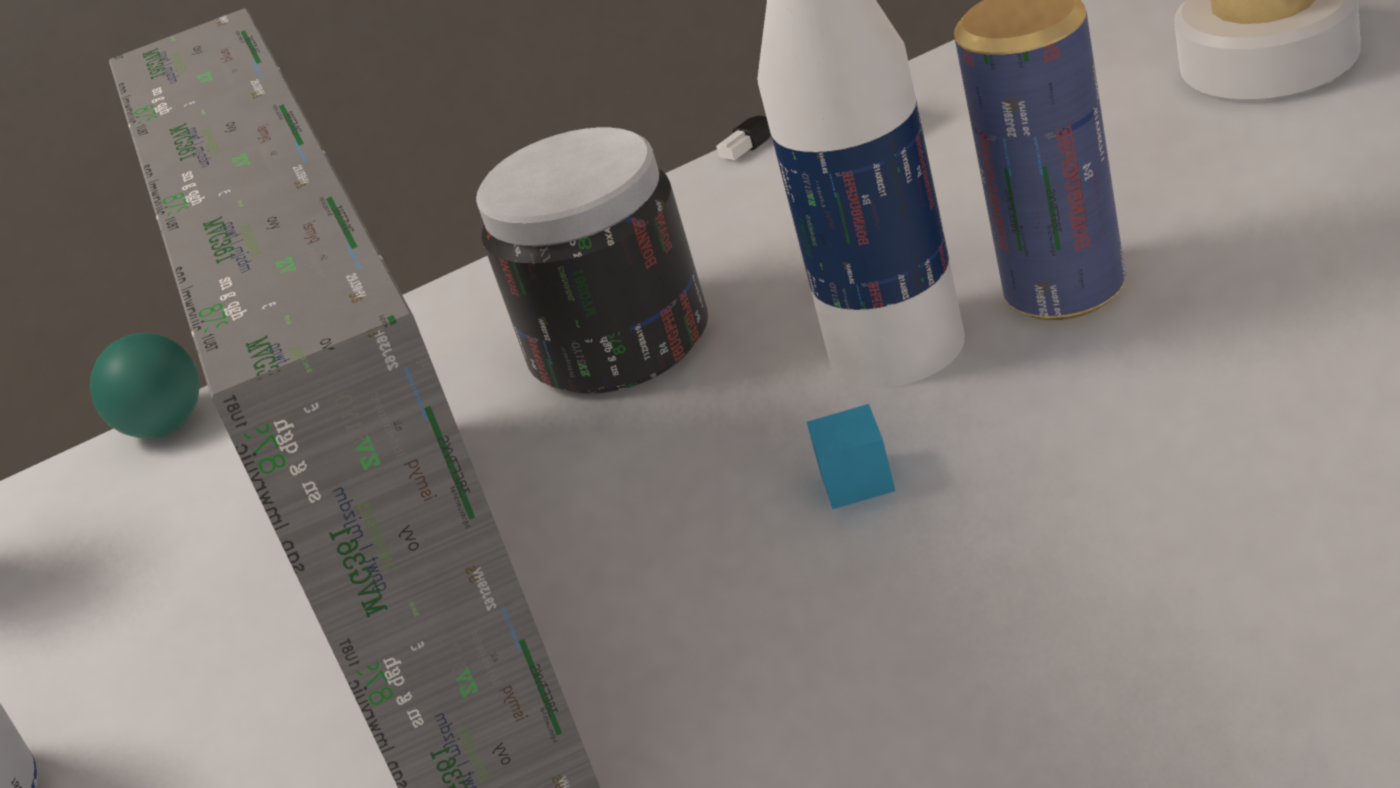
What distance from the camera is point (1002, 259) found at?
0.81m

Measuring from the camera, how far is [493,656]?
577 millimetres

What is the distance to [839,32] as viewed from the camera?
2.385 feet

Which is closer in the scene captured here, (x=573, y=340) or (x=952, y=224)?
(x=573, y=340)

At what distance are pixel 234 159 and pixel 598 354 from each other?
0.24 meters

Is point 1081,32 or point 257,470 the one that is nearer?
point 257,470

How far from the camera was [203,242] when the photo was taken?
586 mm

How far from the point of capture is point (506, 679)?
0.58m

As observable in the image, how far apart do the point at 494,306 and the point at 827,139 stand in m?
0.26

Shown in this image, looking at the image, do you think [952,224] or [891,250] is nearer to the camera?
[891,250]

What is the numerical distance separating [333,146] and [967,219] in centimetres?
55.9

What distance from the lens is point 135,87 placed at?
2.341 feet

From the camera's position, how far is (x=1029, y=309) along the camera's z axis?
2.679 ft

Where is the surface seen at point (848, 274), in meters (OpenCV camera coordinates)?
(0.061, -0.049, 0.779)

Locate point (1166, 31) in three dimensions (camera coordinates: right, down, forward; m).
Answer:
(0.249, -0.193, 1.014)

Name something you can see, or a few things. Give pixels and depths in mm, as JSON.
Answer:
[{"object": "ball", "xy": [144, 385], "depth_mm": 896}, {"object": "block", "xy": [851, 456], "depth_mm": 737}]

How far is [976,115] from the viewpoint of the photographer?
775 millimetres

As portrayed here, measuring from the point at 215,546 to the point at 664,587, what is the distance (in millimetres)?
224
